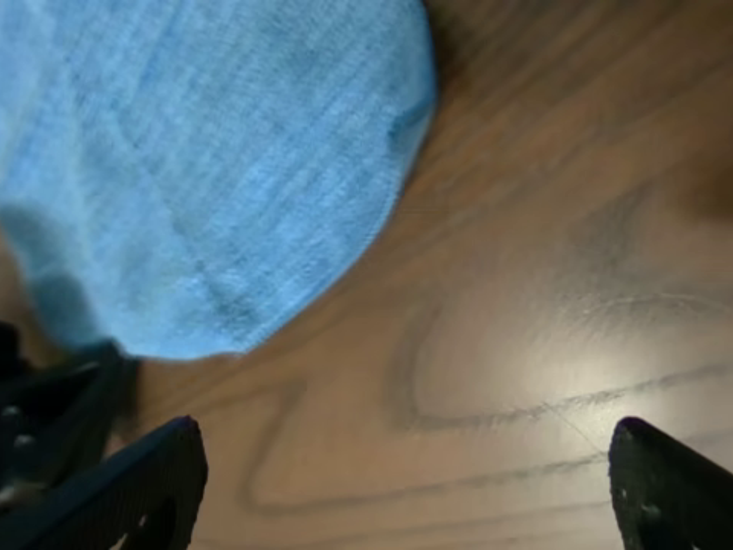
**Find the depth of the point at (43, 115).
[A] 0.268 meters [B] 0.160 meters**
A

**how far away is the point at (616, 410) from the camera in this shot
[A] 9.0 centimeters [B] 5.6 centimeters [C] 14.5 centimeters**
C

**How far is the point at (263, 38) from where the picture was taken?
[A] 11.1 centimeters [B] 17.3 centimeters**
B

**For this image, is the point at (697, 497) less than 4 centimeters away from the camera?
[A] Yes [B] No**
B

